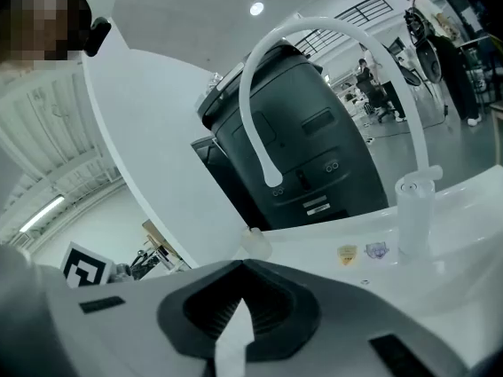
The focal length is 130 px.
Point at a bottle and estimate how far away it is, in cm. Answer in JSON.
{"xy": [256, 243], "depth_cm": 34.3}
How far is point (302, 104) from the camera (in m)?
0.388
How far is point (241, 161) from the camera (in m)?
0.585
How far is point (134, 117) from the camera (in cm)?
34.3
